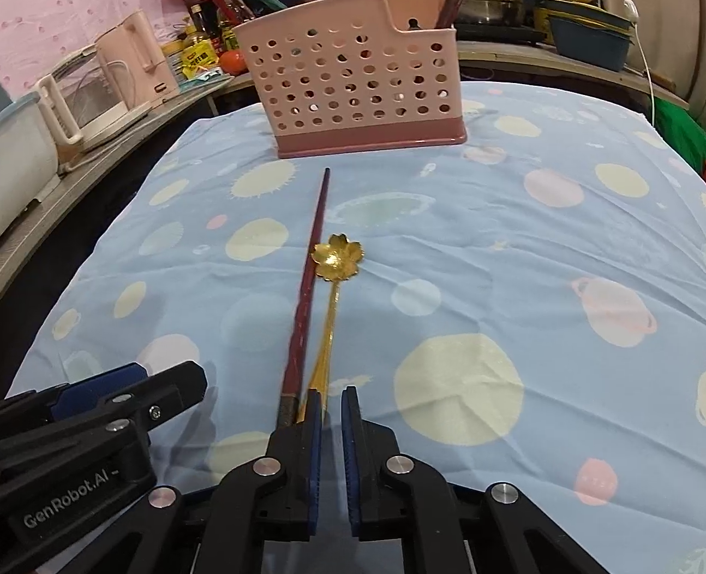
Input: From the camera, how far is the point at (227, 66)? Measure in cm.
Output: about 69.0 cm
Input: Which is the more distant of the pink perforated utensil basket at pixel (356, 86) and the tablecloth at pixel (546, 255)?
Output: the pink perforated utensil basket
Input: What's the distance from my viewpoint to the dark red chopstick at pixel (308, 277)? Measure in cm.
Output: about 18.6 cm
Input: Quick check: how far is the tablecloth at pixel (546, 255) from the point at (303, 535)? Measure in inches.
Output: about 6.9 in
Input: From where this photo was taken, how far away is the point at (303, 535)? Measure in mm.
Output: about 60 mm
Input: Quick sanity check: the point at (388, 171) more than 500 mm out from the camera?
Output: no
